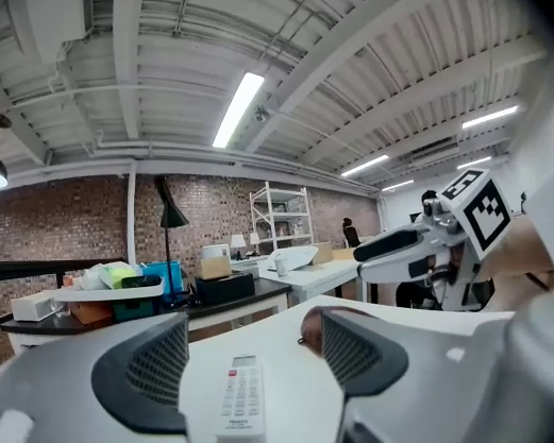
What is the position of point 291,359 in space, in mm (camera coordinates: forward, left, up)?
(199, -29, -212)

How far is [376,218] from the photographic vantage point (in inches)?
264.39

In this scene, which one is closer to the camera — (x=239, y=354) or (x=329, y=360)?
(x=329, y=360)

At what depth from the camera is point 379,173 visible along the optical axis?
5.042 meters

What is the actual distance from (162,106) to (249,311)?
8.838 ft

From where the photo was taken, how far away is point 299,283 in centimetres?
66.0

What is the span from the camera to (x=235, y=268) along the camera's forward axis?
89.0 centimetres

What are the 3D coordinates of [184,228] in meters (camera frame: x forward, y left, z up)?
(2.407, 1.535, -0.106)

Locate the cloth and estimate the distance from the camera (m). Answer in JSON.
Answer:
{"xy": [311, 330], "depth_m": 0.239}

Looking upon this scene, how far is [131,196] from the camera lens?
6.182 ft

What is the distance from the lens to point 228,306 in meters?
0.492

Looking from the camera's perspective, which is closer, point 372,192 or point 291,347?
point 291,347

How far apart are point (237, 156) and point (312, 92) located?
1.655 metres

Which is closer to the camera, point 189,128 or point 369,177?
point 189,128

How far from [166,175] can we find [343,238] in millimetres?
5012

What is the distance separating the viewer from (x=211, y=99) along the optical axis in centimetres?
183.5

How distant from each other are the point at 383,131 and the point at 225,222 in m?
3.849

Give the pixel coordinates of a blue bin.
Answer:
[174, 275]

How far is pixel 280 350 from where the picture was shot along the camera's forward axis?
22.6 centimetres

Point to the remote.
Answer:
(241, 397)
